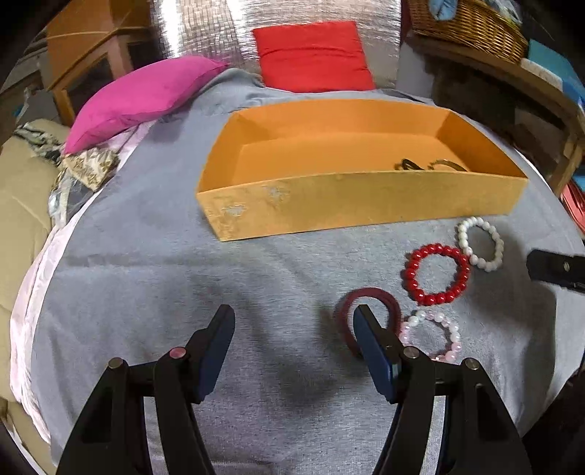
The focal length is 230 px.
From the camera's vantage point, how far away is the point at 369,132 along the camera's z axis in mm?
306

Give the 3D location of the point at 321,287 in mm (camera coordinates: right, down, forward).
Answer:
(22, 28, 167)

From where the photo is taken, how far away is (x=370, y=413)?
4.23 inches

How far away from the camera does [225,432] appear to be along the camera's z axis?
10.7 centimetres

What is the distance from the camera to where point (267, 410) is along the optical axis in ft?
0.38

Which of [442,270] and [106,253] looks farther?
[106,253]

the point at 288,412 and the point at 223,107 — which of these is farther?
the point at 223,107

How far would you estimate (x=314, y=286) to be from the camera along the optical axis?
0.17 m

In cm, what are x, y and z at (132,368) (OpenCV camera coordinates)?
(-6.4, 4.8, 6.4)

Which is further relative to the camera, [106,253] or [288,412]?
[106,253]

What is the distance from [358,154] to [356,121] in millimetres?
73

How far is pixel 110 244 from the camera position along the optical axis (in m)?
0.22

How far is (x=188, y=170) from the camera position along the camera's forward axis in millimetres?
298

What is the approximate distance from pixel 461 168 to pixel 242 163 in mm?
308

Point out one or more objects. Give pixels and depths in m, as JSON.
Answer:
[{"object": "orange box", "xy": [365, 205], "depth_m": 0.176}]

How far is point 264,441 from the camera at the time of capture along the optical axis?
0.339ft

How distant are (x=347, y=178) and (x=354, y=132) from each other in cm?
21.1

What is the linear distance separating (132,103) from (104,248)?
0.945 feet
